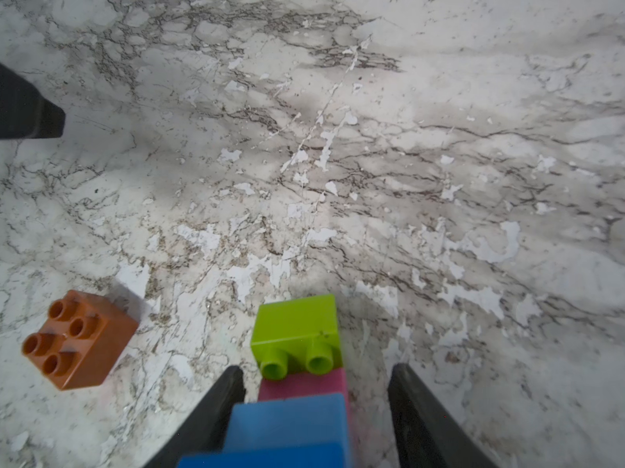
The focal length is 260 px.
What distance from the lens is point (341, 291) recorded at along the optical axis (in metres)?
0.130

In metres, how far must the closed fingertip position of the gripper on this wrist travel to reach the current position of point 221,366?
0.053

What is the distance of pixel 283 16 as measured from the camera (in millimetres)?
218

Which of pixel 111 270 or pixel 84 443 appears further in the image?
pixel 111 270

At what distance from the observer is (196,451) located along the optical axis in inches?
2.53

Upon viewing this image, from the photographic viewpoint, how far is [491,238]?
12.9 centimetres

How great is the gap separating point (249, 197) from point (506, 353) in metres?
0.145

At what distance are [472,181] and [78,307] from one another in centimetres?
20.8

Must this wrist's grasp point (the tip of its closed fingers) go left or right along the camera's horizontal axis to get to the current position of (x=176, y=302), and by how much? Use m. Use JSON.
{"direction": "left", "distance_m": 0.073}

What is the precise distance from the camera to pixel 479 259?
126 millimetres

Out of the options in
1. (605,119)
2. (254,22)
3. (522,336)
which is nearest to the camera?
(522,336)

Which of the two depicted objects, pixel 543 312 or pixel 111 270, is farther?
pixel 111 270

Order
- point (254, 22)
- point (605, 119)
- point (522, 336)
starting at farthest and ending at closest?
point (254, 22) → point (605, 119) → point (522, 336)

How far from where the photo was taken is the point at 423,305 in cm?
12.2

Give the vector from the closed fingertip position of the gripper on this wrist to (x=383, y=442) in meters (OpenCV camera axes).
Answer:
(0.029, 0.028, 0.011)

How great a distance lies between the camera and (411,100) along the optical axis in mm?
167

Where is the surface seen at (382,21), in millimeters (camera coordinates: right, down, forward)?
(52, -149, 198)

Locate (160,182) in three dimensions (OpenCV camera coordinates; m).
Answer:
(-0.101, -0.032, 0.172)

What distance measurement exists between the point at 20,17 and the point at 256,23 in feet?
0.948

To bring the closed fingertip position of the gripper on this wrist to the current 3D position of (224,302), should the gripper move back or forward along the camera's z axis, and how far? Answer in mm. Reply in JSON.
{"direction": "forward", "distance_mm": 41}

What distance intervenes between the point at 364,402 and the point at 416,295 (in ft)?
0.163

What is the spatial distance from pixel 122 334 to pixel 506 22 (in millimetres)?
295

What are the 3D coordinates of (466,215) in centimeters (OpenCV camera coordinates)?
(7.8, -0.9, 13.5)

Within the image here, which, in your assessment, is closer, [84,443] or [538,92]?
[84,443]

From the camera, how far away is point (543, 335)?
0.366ft

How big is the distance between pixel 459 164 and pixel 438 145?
0.62 inches

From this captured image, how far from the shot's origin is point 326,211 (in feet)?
0.481
